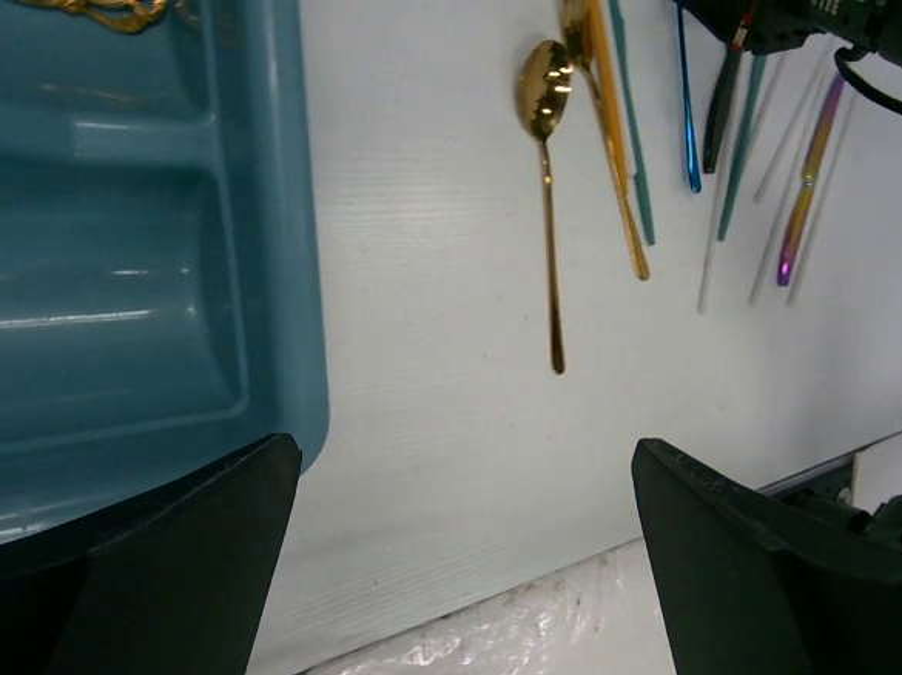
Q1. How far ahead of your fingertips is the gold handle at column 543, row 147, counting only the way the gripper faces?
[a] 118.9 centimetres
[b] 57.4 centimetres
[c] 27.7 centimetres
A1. c

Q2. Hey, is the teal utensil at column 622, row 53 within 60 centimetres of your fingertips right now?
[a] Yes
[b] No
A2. a

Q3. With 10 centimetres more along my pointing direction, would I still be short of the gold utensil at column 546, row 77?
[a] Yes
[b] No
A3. a

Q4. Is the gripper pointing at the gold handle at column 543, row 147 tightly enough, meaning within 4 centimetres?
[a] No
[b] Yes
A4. a

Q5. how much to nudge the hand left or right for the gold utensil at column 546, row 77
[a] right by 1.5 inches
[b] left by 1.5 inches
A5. a

